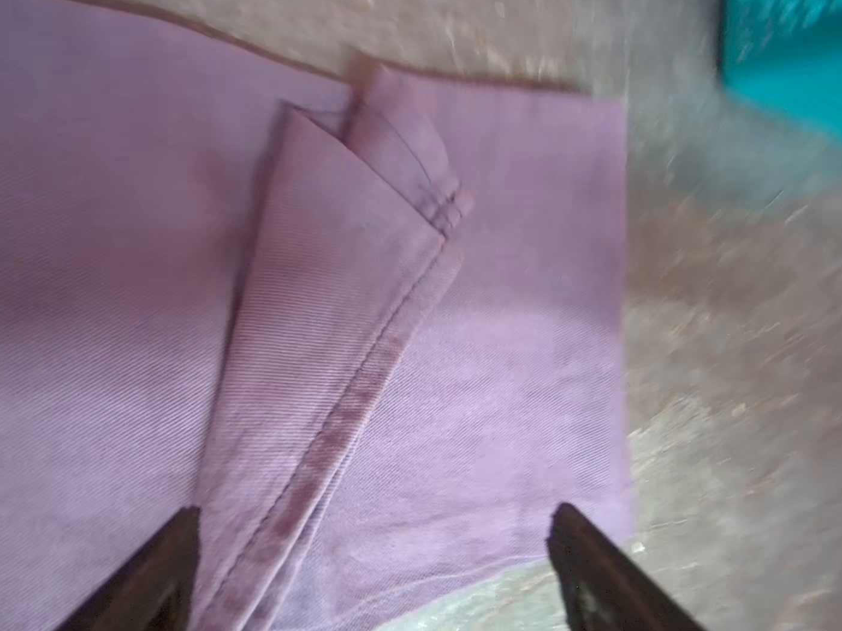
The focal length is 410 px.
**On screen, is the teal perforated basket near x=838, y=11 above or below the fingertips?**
above

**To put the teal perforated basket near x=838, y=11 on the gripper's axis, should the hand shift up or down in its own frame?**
up

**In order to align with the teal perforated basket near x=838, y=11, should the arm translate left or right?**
right

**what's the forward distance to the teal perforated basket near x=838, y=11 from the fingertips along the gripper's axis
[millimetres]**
217 mm

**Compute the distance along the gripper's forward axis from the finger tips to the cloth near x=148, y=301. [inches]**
3.1 in

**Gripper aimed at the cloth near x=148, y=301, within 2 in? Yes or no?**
no

